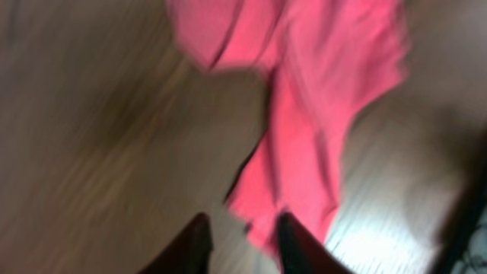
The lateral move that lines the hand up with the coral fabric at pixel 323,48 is 10.5 centimeters to the right.
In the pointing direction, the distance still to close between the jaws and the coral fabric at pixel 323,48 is 27.9 centimeters.
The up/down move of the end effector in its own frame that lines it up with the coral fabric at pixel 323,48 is 3.4 centimeters up.
